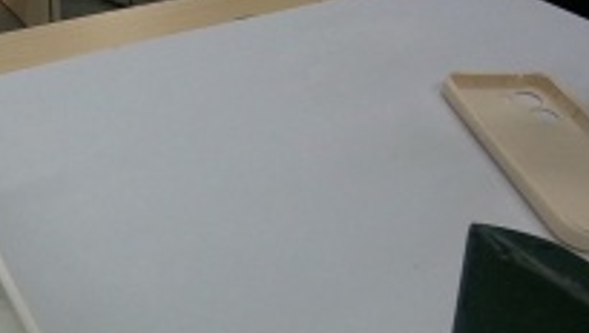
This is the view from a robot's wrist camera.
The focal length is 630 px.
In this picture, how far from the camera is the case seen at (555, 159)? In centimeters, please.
42.0 centimeters.
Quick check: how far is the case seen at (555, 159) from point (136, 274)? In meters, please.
0.275 meters.
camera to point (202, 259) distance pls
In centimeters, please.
29.5 centimeters.
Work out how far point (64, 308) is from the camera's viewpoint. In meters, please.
0.253 meters.
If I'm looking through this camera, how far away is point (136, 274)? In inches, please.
10.9 inches.
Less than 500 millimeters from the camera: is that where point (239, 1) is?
No.
